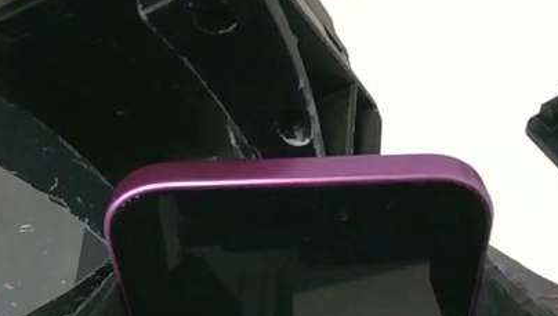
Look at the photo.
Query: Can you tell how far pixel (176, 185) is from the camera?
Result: Roughly 0.103 m.
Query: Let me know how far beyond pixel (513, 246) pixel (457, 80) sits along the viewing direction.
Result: Roughly 0.083 m.
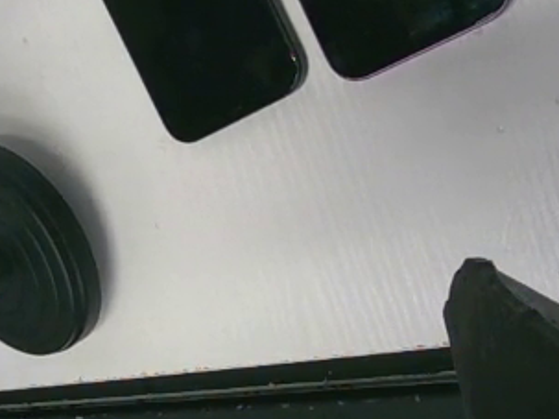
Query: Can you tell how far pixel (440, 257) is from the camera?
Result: Roughly 0.306 m.
